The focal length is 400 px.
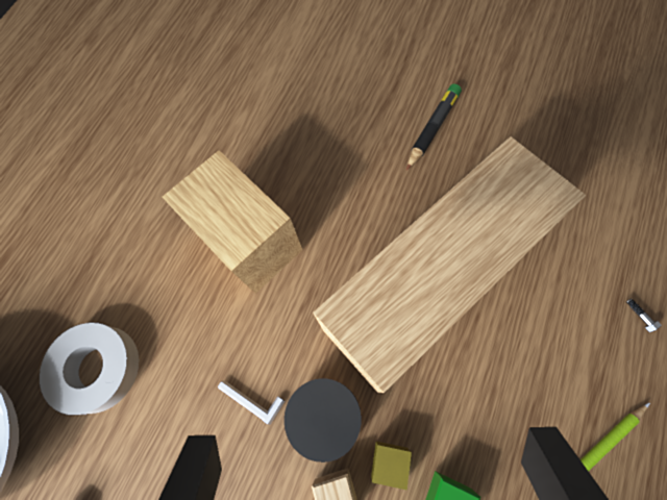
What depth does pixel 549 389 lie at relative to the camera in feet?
1.01

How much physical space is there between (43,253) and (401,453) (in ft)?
1.15

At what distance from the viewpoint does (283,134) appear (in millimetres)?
395

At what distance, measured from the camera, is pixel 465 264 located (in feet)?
0.84

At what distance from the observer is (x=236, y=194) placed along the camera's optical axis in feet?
0.98

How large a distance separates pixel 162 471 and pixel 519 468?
0.26 meters

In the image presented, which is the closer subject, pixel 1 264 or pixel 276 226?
pixel 276 226

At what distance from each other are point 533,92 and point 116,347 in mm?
438

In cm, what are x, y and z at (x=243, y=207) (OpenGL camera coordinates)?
(-6.5, 3.1, -29.4)

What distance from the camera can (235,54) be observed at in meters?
0.43

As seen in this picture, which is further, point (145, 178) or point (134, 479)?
point (145, 178)

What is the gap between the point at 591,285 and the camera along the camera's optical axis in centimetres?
33.0

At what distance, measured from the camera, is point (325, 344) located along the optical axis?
328mm

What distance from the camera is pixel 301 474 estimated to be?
29.8 centimetres

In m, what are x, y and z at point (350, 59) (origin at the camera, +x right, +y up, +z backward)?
(0.018, 0.198, -0.421)

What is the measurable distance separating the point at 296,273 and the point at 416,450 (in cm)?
16.6

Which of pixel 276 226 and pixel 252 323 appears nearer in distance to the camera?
pixel 276 226
